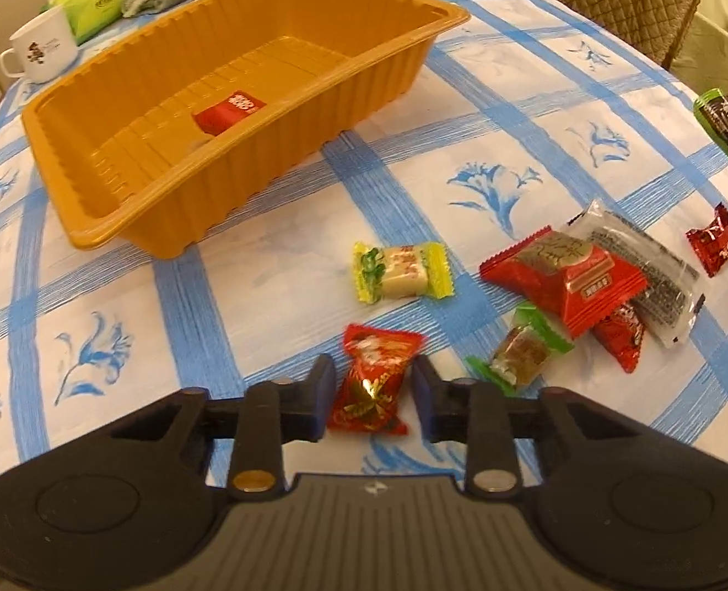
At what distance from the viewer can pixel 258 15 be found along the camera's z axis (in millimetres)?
302

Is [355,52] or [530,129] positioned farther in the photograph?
[355,52]

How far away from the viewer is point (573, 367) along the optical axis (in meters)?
0.171

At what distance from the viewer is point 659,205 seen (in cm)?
21.9

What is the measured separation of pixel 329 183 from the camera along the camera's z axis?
0.231 m

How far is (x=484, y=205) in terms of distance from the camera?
0.219 metres

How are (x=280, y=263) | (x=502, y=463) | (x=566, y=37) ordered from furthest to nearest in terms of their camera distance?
(x=566, y=37) > (x=280, y=263) > (x=502, y=463)

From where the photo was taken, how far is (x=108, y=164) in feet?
0.833

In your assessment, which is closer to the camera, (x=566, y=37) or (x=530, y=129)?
(x=530, y=129)

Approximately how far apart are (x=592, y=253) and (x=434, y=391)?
0.342 ft

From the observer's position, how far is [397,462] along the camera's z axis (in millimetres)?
156

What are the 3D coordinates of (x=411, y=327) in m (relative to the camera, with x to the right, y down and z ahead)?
(0.022, 0.015, 0.186)

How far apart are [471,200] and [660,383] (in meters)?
0.145

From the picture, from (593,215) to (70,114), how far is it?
14.39 inches

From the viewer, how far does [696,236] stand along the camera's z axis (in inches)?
7.78

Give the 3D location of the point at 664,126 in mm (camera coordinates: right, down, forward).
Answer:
(262, -142, 264)

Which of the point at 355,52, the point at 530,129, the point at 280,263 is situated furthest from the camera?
the point at 355,52

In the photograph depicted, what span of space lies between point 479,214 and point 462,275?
0.042 meters

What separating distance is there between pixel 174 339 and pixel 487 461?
16.5 cm

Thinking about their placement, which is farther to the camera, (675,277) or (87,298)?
(87,298)

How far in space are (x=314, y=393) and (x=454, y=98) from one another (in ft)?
0.830

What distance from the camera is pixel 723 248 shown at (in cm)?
18.3

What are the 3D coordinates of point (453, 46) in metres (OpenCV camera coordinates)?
(0.081, -0.225, 0.318)
